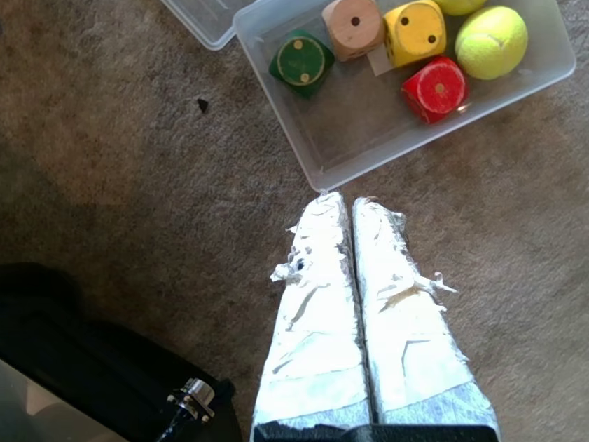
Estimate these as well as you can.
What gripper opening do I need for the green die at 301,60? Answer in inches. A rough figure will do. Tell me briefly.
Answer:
Approximately 2 inches.
